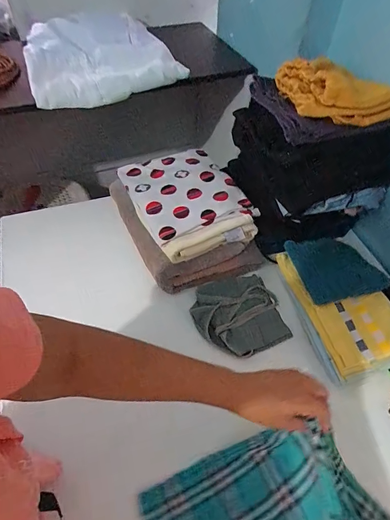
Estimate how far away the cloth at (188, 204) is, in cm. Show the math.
Opposite edges: (117, 171), (258, 213)
Actual size ~ 30.9 cm
Apparent size = sqrt((258 - 117)**2 + (213 - 171)**2) = 147 px
Focal length ~ 350 px
Distance = focal length * actual size / apparent size = 350 * 30.9 / 147 = 73.6 cm
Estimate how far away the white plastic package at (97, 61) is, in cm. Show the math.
Opposite edges: (34, 99), (189, 69)
Actual size ~ 33.8 cm
Apparent size = sqrt((189 - 34)**2 + (99 - 69)**2) = 158 px
Distance = focal length * actual size / apparent size = 350 * 33.8 / 158 = 74.9 cm
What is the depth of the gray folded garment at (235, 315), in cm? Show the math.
Opposite edges: (199, 332), (277, 298)
Actual size ~ 16.5 cm
Apparent size = sqrt((277 - 199)**2 + (332 - 298)**2) = 85 px
Distance = focal length * actual size / apparent size = 350 * 16.5 / 85 = 67.9 cm
